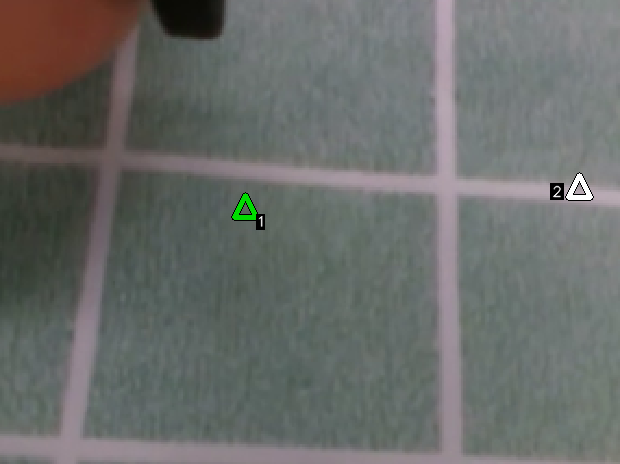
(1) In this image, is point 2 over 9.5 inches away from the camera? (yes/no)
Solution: no
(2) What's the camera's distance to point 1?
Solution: about 5.2 inches
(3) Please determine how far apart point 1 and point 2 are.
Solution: about 1.9 inches
